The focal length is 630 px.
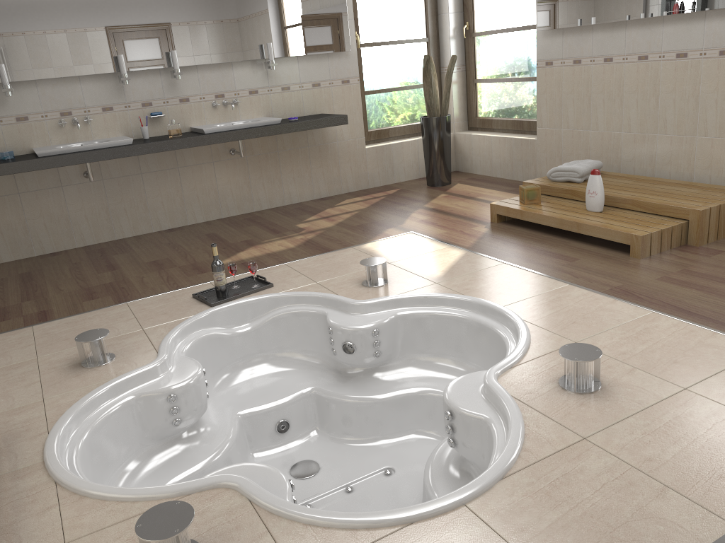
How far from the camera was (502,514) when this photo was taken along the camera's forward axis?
5.61ft

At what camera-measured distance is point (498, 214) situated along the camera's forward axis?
4544mm

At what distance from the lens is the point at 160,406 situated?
2705 millimetres

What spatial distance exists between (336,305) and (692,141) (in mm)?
2800

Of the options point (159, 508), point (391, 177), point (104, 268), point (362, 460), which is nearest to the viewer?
point (159, 508)

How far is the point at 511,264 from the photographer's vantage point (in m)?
3.65

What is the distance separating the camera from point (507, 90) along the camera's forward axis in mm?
6027

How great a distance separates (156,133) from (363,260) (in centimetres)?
254

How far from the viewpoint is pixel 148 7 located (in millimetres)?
4818

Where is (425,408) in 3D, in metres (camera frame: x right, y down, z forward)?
(0.32, 0.69, 3.18)

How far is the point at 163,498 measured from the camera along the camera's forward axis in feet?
6.27

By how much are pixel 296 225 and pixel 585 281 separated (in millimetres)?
2482

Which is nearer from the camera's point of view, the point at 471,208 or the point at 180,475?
the point at 180,475

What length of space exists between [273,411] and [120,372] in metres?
0.78

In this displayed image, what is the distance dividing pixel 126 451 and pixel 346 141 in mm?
3988

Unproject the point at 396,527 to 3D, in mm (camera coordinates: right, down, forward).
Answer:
(93, 695, 1700)

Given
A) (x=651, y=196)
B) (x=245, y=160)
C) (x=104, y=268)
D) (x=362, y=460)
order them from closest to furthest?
(x=362, y=460) < (x=651, y=196) < (x=104, y=268) < (x=245, y=160)

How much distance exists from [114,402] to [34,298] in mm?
1684

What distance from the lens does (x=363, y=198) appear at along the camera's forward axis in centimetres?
582

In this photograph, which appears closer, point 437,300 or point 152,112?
point 437,300

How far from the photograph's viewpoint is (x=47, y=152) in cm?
443

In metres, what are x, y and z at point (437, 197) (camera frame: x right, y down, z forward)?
(0.66, -0.65, 5.55)
